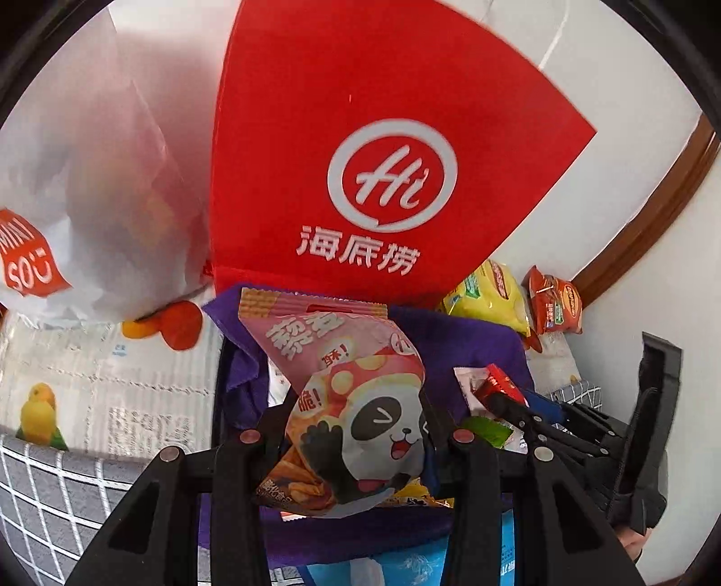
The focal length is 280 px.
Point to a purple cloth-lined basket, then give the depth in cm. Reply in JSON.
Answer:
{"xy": [473, 343], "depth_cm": 29.6}

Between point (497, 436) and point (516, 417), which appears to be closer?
point (516, 417)

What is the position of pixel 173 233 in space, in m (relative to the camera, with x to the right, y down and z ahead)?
(-0.139, -0.060, 0.173)

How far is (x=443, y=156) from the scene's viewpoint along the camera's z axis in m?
0.143

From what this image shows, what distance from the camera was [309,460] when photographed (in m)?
0.069

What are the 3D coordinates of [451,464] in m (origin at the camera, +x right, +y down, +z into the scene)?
(0.029, 0.045, 0.070)

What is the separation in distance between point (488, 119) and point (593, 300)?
596mm

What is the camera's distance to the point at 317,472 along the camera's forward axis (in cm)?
6.8

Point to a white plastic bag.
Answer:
[90,181]

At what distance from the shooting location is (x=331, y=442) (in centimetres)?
7.2

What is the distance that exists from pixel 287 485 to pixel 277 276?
0.178 metres

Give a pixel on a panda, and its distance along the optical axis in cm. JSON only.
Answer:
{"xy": [360, 405], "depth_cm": 7.8}

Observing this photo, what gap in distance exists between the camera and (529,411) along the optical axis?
0.169 metres

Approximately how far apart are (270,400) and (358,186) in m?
0.147

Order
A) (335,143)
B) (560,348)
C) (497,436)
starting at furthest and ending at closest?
(560,348) > (497,436) > (335,143)

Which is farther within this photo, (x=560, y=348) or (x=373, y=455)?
(x=560, y=348)

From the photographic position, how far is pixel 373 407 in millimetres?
78

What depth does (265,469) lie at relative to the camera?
70 millimetres

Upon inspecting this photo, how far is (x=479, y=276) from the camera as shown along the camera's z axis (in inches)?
12.84

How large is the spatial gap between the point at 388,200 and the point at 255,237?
95 millimetres
